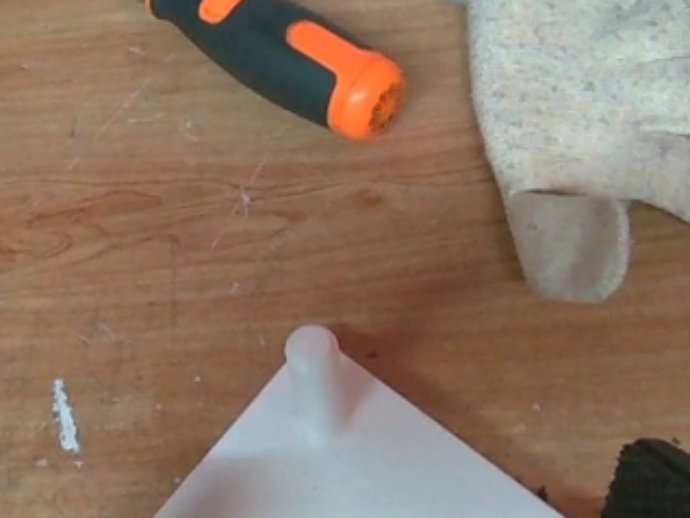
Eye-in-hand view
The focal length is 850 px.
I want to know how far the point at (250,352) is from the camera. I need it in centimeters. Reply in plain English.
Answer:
Along the camera's viewing axis, the point at (250,352) is 29.5 cm out.
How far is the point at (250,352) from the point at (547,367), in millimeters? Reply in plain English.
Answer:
The point at (250,352) and the point at (547,367) sit about 98 mm from each other.
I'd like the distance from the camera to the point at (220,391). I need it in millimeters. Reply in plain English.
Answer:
The point at (220,391) sits 288 mm from the camera.
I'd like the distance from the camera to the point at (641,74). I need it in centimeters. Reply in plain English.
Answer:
The z-distance from the camera to the point at (641,74) is 31.7 cm.
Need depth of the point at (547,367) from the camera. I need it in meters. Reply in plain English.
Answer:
The point at (547,367) has a depth from the camera of 0.292 m.
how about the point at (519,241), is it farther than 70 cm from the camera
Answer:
nope
